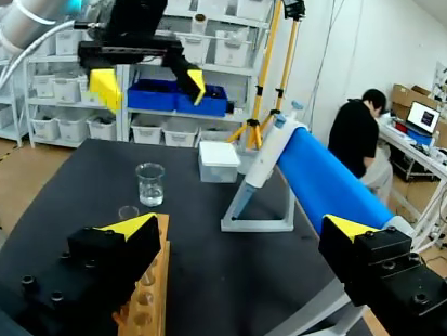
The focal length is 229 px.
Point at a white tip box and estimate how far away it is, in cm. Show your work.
Position in the image: (218, 161)
Edges: (198, 161), (239, 161)
Size in pixels = 239 − 198 = 41 px
Actual size ≈ 11.3 cm
Distance = focal length × actual size ÷ size in pixels = 229 × 11.3 ÷ 41 = 63.1 cm
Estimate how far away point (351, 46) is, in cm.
243.6
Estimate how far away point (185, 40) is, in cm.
158.7
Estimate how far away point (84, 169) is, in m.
0.542
